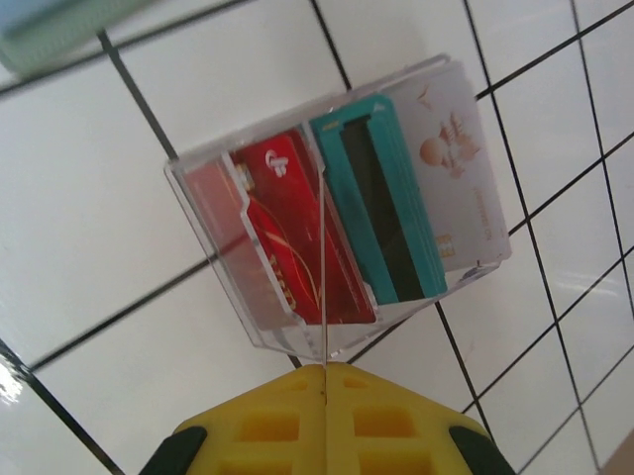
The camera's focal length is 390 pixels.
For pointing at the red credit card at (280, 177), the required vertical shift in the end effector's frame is up.
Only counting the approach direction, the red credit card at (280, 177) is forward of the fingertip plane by 3 in.
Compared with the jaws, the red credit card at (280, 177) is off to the left.
